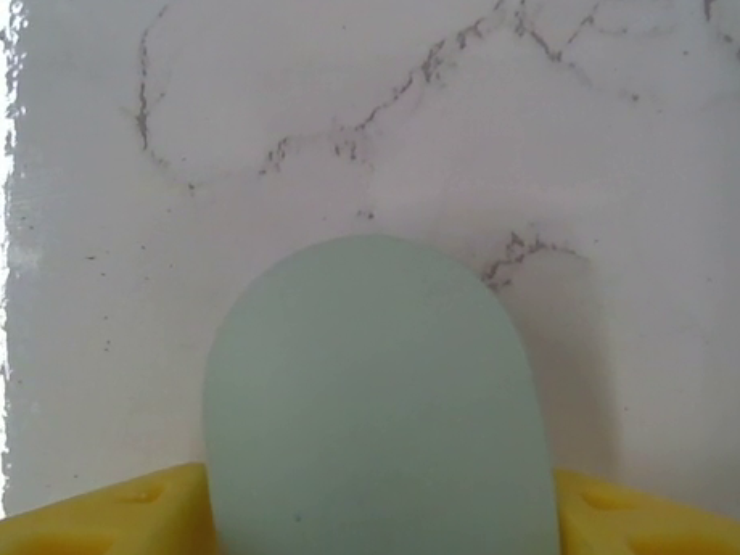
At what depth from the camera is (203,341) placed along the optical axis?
9.9 centimetres

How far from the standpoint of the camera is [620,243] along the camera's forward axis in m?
0.10

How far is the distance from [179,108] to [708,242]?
3.38 inches

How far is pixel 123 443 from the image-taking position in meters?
0.10

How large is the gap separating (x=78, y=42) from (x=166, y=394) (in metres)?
0.06

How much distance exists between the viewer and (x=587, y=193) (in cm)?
9.7

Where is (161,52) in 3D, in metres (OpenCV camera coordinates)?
(-0.033, -0.036, 0.099)

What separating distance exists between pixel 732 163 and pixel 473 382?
60 mm

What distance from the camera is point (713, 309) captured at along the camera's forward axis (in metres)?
0.10

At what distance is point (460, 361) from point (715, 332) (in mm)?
50

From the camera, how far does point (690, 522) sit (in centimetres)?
7.2

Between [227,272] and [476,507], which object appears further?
[227,272]

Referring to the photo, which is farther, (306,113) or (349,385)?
(306,113)

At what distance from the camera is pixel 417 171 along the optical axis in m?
0.10

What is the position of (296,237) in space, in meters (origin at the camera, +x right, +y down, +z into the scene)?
(-0.011, -0.006, 0.098)

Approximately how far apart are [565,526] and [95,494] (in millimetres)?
57

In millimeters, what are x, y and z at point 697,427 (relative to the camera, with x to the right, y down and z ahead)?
(50, 23, 97)

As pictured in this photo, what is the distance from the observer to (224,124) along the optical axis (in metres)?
0.10

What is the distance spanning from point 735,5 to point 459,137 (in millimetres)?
49

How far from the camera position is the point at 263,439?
2.78 inches

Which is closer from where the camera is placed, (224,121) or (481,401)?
(481,401)
